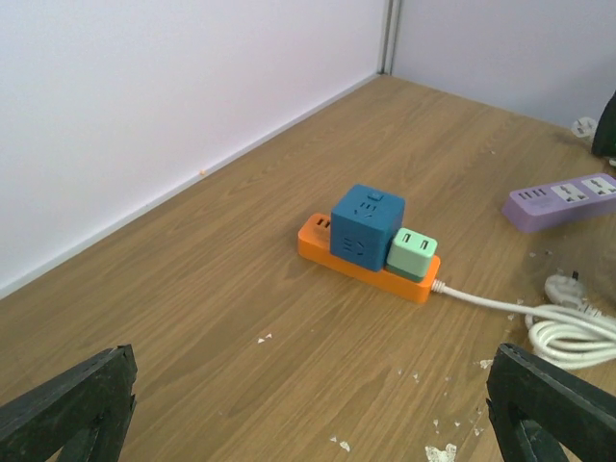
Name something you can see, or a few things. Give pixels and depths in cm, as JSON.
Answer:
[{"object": "blue cube adapter", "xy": [367, 225], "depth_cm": 36.7}, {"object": "purple power strip", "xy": [563, 200], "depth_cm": 47.5}, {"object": "pale green plug", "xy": [412, 254], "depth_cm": 37.4}]

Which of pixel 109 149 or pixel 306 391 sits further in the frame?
pixel 109 149

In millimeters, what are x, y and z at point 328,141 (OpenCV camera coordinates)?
(38, -160, 642)

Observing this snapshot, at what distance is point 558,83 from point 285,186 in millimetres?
535

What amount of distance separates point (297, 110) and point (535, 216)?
0.445m

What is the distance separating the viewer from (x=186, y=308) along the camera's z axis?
406 mm

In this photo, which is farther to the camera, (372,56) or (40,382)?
(372,56)

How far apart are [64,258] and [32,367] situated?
143mm

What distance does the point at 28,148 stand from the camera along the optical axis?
1.292ft

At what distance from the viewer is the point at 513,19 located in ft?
2.177

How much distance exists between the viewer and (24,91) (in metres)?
0.368

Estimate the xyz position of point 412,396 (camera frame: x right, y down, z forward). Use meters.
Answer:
(0.095, 0.144, 0.336)

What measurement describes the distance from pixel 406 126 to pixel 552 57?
0.280 metres

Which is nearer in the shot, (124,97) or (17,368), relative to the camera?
(17,368)

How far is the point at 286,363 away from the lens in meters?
0.360

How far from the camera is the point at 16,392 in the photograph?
343mm

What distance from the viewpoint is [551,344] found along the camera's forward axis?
1.185 ft

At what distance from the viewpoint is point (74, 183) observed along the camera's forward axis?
0.450m
